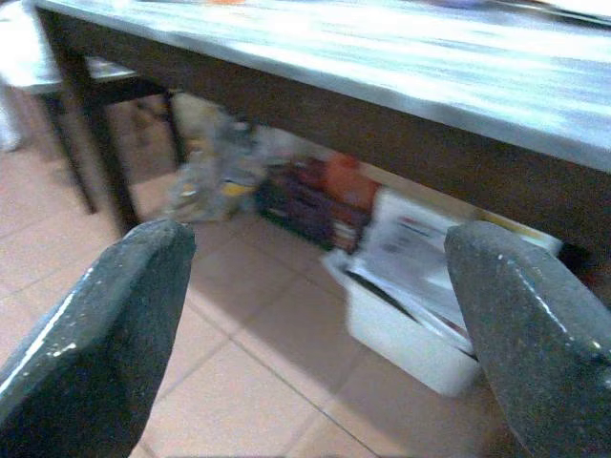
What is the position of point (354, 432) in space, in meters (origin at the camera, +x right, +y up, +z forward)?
(0.098, -0.428, 0.796)

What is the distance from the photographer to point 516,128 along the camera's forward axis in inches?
10.61

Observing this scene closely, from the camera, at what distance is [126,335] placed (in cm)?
6.4

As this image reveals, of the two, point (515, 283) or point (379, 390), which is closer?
point (515, 283)

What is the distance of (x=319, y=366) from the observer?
2.957 ft

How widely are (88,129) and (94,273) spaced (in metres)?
0.97

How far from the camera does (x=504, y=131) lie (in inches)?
10.78

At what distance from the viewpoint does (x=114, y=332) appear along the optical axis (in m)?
0.06

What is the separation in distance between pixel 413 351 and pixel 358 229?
38.5cm

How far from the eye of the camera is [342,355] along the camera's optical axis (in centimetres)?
92.2

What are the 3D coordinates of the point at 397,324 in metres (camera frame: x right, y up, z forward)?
(0.187, -0.207, 0.799)

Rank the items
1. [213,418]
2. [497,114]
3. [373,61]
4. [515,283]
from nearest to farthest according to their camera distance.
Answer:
[515,283] → [497,114] → [373,61] → [213,418]

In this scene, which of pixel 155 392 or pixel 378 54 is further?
pixel 378 54

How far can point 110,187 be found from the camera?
99.1 cm

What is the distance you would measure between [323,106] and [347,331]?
2.305ft

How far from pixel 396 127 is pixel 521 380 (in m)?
0.30

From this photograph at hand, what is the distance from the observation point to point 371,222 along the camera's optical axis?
1049mm

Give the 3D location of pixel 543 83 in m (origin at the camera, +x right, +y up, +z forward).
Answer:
(0.206, 0.122, 0.337)

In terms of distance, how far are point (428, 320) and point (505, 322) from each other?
2.271ft

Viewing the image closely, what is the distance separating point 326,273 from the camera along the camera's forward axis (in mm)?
1120

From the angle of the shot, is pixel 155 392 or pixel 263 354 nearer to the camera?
pixel 155 392

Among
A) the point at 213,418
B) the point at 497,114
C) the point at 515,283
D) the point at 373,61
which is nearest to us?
the point at 515,283

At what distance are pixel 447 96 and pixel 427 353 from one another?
0.62m
